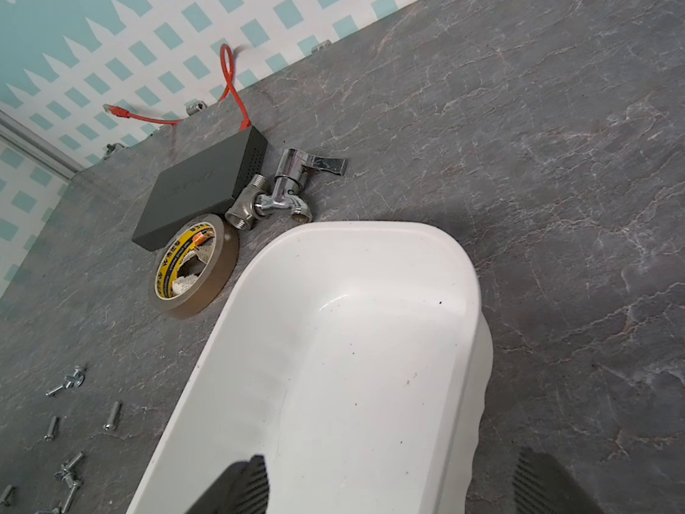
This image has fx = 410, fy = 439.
<question>Can you tell how far the spot at pixel (635, 41) is from the camera?</question>
<answer>The camera is 261 mm from the spot at pixel (635, 41).</answer>
<question>Estimate depth: the spot at pixel (224, 133).</question>
<answer>576 mm.</answer>
<question>How far away does the spot at pixel (561, 411) sit from the point where this was shot?</question>
<answer>Its depth is about 185 mm.</answer>
<question>Need depth of the spot at pixel (233, 281) from the camera.</question>
<answer>It's roughly 396 mm from the lens.</answer>
